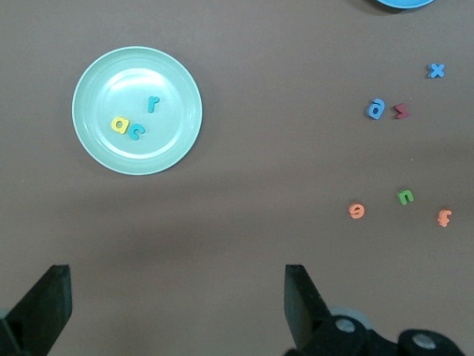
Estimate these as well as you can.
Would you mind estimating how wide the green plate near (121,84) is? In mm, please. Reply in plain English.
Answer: I'd say 197 mm.
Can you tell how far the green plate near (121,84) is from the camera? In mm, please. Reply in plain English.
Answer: It's 569 mm away.
